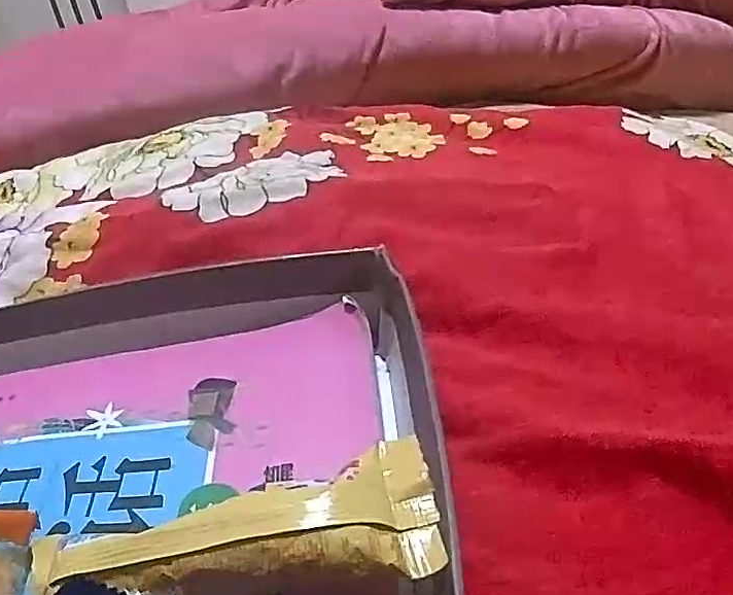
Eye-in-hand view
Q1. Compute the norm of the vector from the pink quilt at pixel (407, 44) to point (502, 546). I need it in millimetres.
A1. 522 millimetres

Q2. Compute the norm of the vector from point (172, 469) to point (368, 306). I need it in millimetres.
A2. 98 millimetres

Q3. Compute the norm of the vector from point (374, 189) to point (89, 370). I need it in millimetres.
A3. 172 millimetres

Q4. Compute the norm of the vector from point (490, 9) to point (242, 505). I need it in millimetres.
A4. 611 millimetres

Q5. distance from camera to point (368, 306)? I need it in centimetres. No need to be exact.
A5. 25 centimetres

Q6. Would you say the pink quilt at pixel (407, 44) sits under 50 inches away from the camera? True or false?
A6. true

